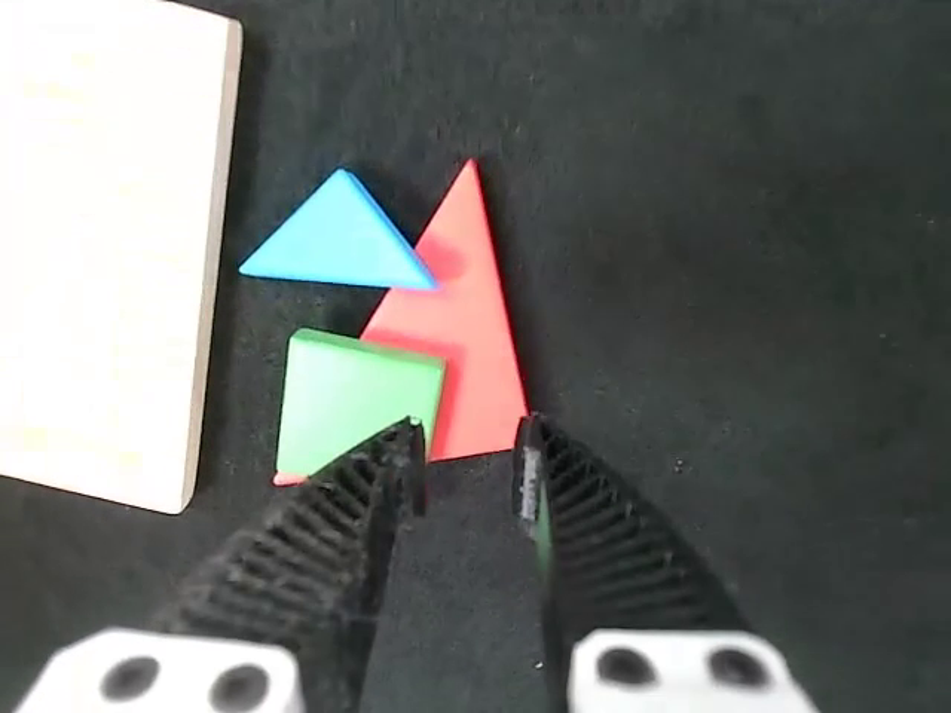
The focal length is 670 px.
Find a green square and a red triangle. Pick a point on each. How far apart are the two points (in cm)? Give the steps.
Green square: at (348, 386), depth ~ 15.8 cm
Red triangle: at (456, 323), depth ~ 16.0 cm
Offset in the image plane ~ 3.0 cm
Depth offset = 16.0 - 15.8 = 0.2 cm
Straight-line distance = sqrt(offset in the image plane**2 + depth offset**2) = sqrt(3.0**2 + 0.2**2) = 3.0 cm
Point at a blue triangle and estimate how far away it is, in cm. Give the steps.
Position in the image: (338, 238)
Opposite edges: (337, 283), (346, 171)
Size in pixels = sqrt((346 - 337)**2 + (283 - 171)**2) = 112 px
True size ~ 2.5 cm
Depth = focal length * true size / size in pixels = 670 * 2.5 / 112 = 15.0 cm
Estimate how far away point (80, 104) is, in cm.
14.6
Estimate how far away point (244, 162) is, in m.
0.151
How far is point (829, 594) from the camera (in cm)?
19.1
